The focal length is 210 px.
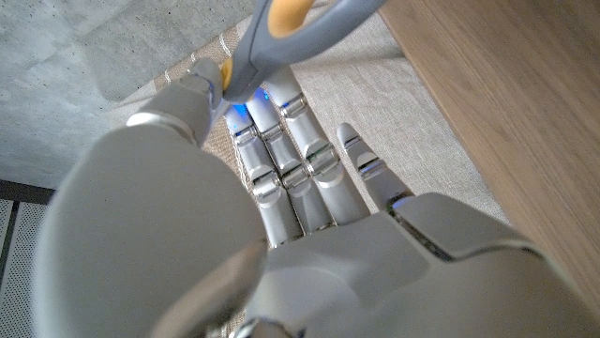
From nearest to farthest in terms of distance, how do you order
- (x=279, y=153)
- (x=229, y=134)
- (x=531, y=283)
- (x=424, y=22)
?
(x=531, y=283), (x=279, y=153), (x=424, y=22), (x=229, y=134)

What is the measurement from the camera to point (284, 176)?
122 mm

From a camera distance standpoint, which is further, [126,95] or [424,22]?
[126,95]

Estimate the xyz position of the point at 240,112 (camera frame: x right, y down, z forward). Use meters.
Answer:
(-0.034, -0.035, 0.128)

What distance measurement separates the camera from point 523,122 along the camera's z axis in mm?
244

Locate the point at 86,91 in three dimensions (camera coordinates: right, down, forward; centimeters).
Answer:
(-67.2, -24.4, 67.4)

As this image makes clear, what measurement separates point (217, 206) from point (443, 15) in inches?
16.15

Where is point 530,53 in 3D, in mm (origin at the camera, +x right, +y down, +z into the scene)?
(239, -113, 213)

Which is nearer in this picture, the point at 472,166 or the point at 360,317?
the point at 360,317

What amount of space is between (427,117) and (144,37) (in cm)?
74.9

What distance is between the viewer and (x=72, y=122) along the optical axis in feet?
2.481

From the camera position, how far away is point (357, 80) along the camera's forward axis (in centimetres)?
45.6

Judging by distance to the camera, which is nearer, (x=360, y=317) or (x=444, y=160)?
(x=360, y=317)

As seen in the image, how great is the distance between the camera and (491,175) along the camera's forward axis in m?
0.322

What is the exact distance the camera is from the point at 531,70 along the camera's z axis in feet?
0.716

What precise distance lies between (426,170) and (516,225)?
13.6 centimetres

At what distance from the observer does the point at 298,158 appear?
0.398 feet

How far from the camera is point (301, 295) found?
0.219 feet

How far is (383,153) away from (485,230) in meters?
0.371

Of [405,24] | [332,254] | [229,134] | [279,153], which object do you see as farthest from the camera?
[229,134]

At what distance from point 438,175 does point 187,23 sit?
71.6cm

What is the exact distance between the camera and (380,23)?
0.502 m

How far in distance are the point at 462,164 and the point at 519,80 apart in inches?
6.17
